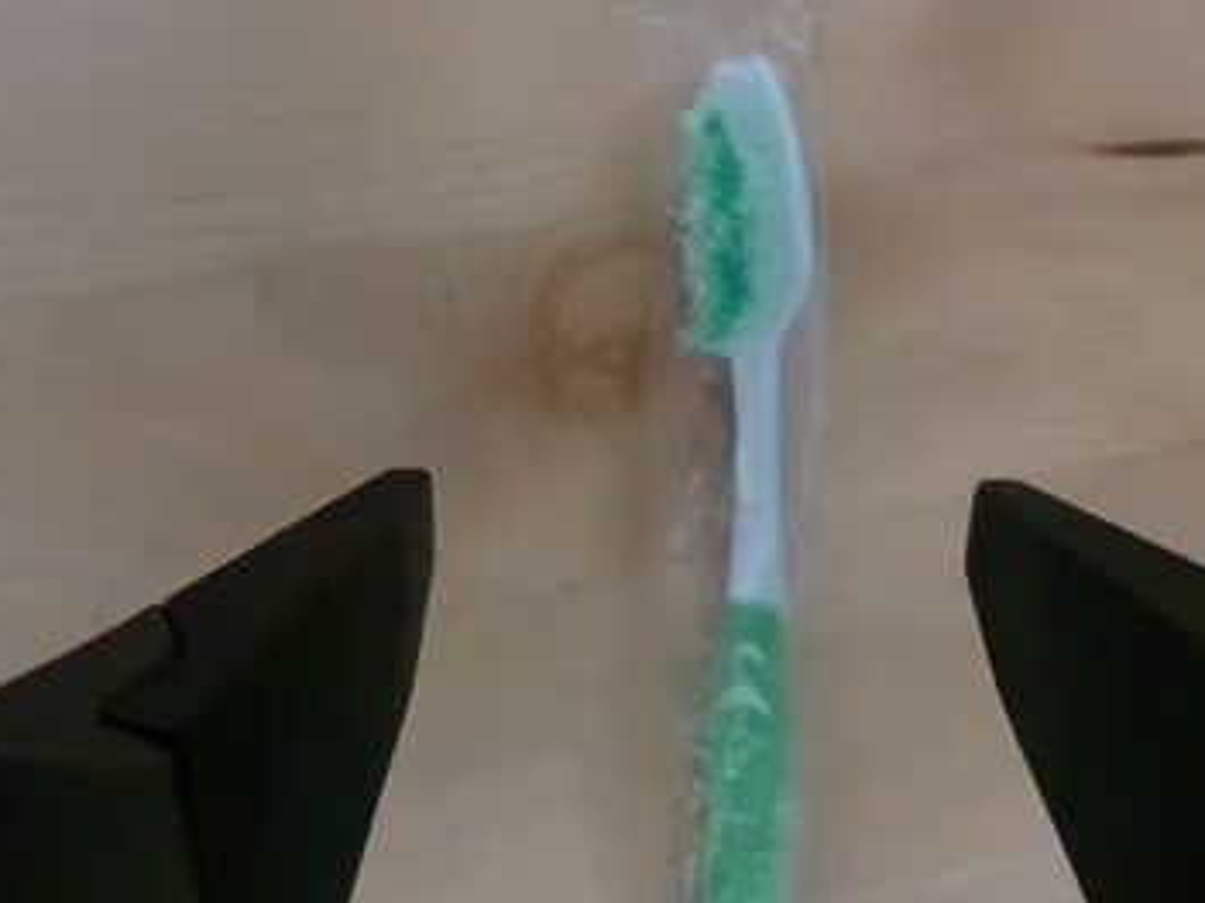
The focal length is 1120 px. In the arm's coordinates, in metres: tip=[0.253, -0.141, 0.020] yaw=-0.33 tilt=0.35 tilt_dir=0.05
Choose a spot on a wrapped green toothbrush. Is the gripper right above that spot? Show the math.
Wrapped green toothbrush: pixel (739, 540)
Spot straight below the gripper: (600, 432)
Offset right in the picture ≈ 0.018 m
Offset up in the picture ≈ -0.016 m
Picture right, in the arm's axes = (cos(yaw), sin(yaw)) = (cos(-0.33), sin(-0.33)) = (0.946, -0.324)
Picture up, in the arm's axes = (-sin(yaw), cos(yaw)) = (0.324, 0.946)
Move = offset right · picture right + offset up · picture up = 0.018 · (0.946, -0.324) + (-0.016) · (0.324, 0.946) = (0.012, -0.021) m
Target = tip + move = (0.253, -0.141) + (0.012, -0.021) = (0.265, -0.162) m
Length of the move = √(0.012² + (-0.021)²) = 0.024 m
Lined up (within 0.02 m)? 0.024 ≥ 0.02, so no
